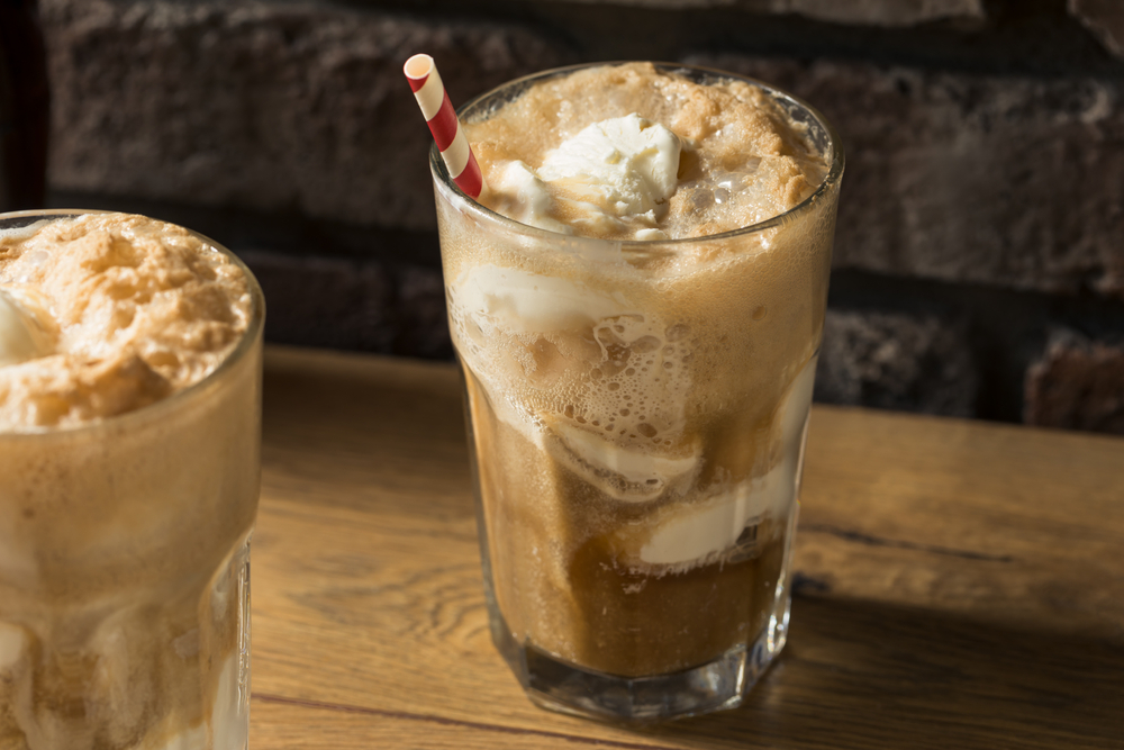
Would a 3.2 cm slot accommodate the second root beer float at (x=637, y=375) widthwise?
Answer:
No
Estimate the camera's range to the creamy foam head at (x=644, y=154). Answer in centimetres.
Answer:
37.2
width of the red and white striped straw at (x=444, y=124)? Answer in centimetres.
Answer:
0.6
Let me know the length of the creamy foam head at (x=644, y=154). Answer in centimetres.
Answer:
7.8
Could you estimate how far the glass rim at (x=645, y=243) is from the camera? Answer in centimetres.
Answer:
34.1
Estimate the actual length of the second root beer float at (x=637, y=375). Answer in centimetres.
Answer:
14.4
